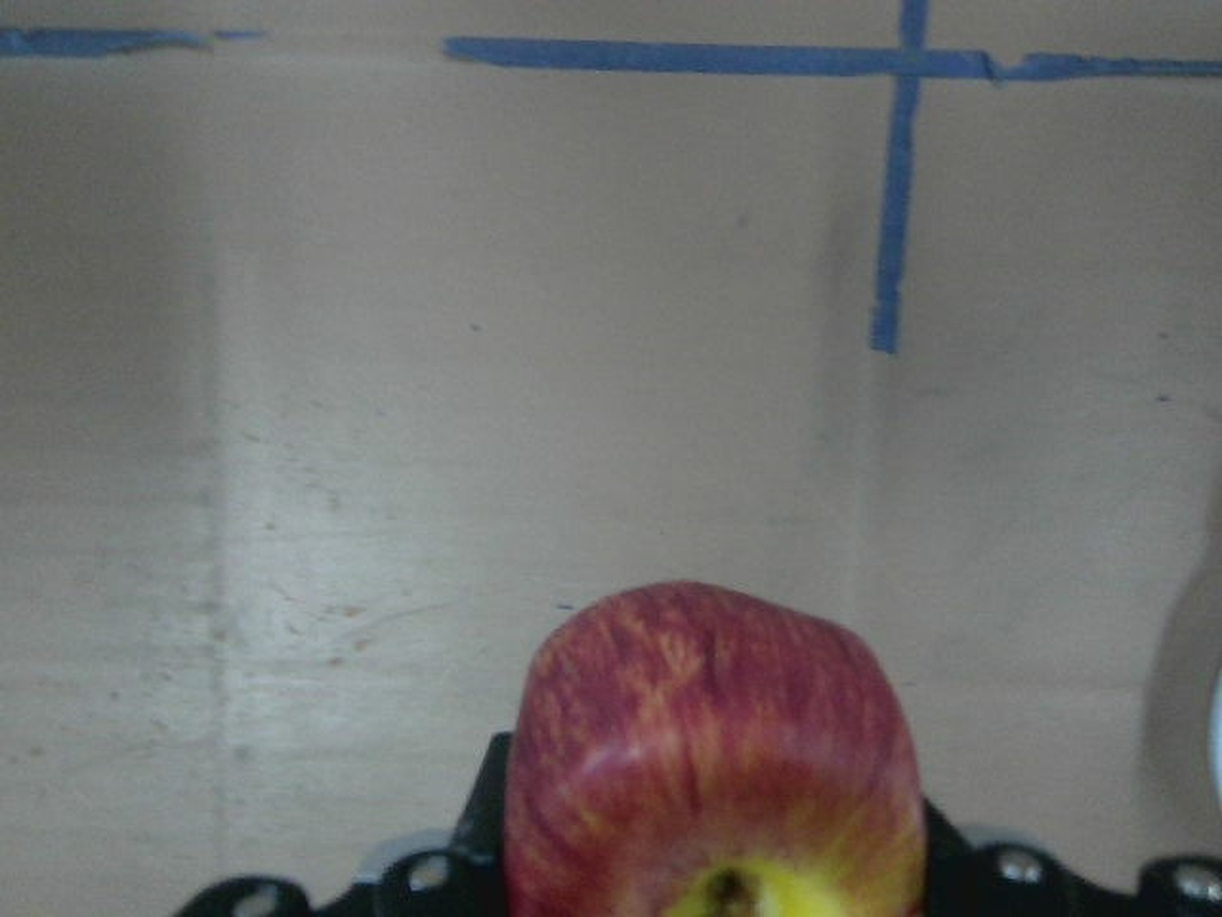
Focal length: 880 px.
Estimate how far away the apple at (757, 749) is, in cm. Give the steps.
True size ≈ 5.4 cm
Opposite edges: (512, 749), (913, 749)
Apparent size = 913 - 512 = 401 px
Depth = focal length × true size / apparent size = 880 × 5.4 / 401 = 11.9 cm
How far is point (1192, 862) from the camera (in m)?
0.105
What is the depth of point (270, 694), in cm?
34.4
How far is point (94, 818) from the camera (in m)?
0.350
